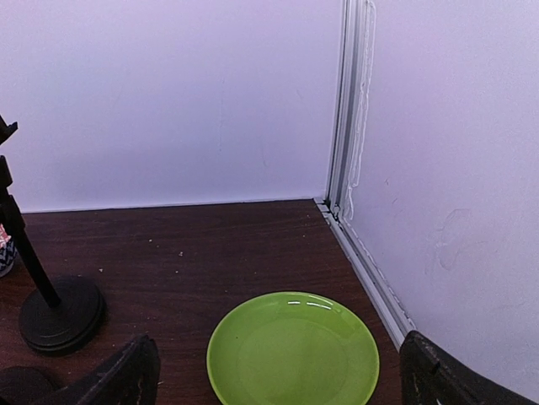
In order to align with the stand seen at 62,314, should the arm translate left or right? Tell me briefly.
My answer: left.
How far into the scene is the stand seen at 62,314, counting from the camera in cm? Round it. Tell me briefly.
Roughly 23 cm.
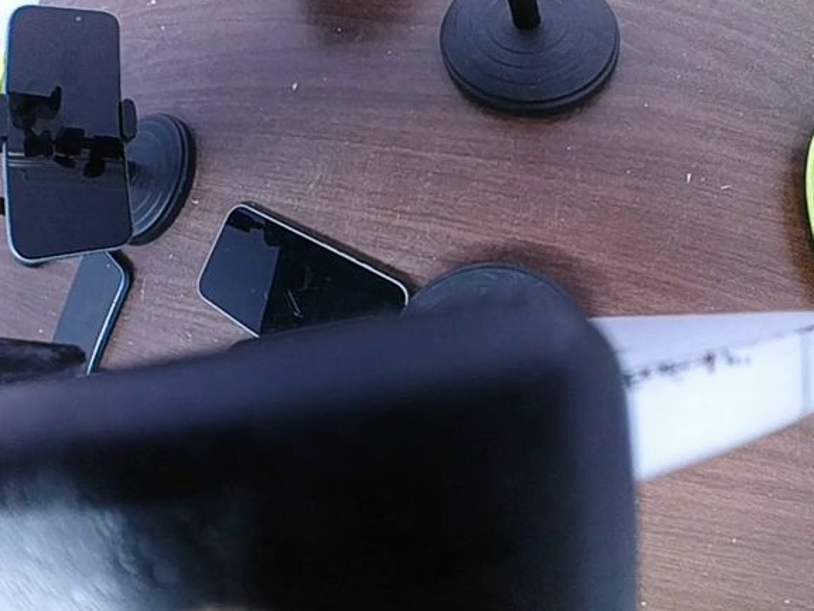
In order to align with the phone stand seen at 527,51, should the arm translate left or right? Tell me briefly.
My answer: right.
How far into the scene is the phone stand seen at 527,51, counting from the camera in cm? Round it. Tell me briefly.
Roughly 24 cm.
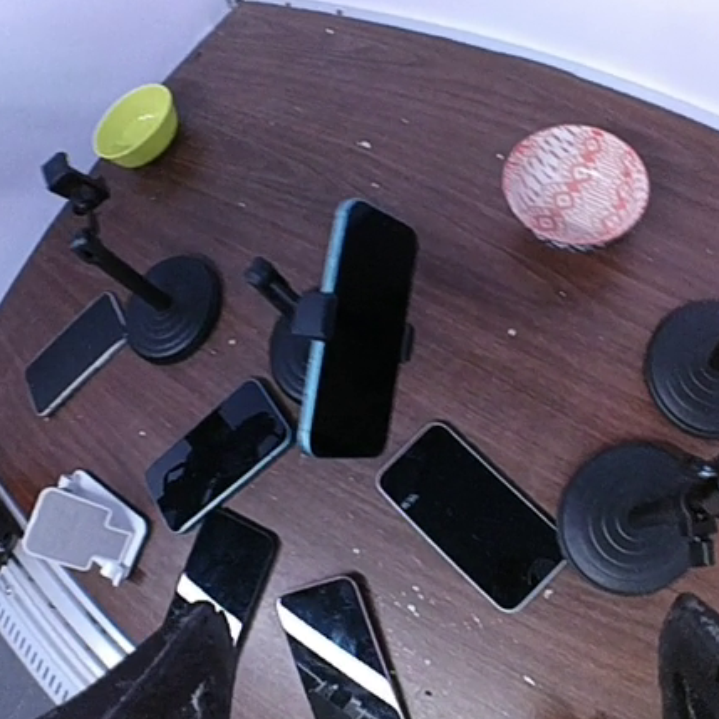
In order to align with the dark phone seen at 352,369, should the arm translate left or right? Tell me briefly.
My answer: left.
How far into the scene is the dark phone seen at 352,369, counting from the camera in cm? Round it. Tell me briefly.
Roughly 32 cm.
